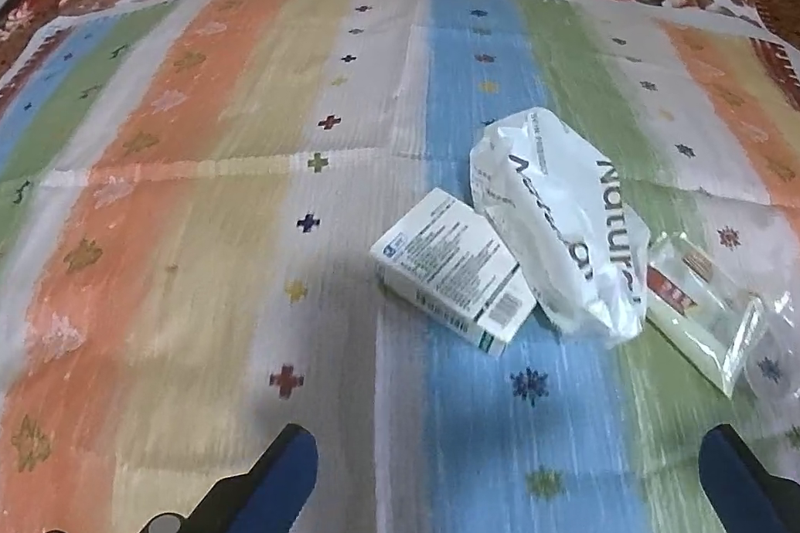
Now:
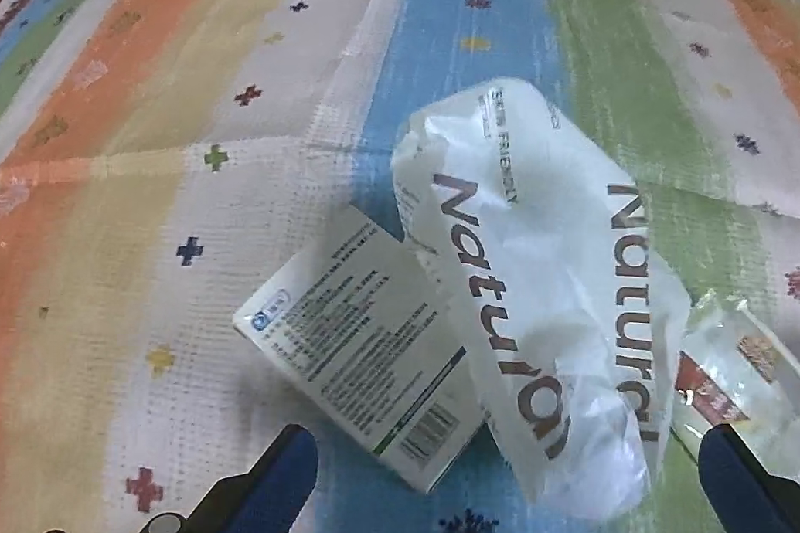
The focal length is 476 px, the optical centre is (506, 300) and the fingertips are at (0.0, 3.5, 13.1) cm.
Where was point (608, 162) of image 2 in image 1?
[596, 151]
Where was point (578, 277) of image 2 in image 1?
[584, 211]
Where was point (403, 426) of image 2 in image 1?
[488, 305]
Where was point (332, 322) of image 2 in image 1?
[437, 250]
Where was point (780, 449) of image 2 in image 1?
[723, 328]
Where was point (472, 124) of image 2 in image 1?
[522, 131]
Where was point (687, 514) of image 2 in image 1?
[669, 371]
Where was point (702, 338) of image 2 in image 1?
[662, 261]
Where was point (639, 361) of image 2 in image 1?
[623, 260]
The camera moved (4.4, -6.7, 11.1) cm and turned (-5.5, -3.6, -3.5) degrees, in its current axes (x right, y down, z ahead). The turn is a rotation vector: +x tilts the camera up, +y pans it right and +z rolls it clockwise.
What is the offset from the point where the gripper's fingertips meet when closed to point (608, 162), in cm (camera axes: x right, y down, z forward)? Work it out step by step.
Same point in image 1: (596, 151)
Lens distortion: too large to triangulate
Estimated depth: about 15.0 cm
Right of the camera: about 3.4 cm
Down from the camera: about -4.6 cm
From the fingertips = (right, down, depth) - fingertips = (3.4, -4.6, 15.0) - (0.0, 3.5, 13.1) = (3.4, -8.1, 1.9) cm
Would the fingertips close on that exact spot? no
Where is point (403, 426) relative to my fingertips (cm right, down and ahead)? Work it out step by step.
Same point in image 1: (488, 305)
Lens distortion: small
With the camera's turn undone = (488, 305) rotated by (5.5, 3.6, 3.5) degrees = (519, 259)
Parallax in y = 259 - 426 = -167 px
Pixels from centre = 259 - 300 = -41 px
Depth = (focal length * move down - pixels from centre * move ahead) / parallax = (476 * (-6.7) - (-41) * 11.1) / (-167) = (-3189.2 - (-455.1)) / (-167) = -2734.1 / (-167) = 16.4 cm
Right of the camera: about -3.7 cm
Down from the camera: about 4.5 cm
From the fingertips = (right, down, depth) - fingertips = (-3.7, 4.5, 16.4) - (0.0, 3.5, 13.1) = (-3.7, 1.0, 3.3) cm
Would the fingertips close on that exact spot? no
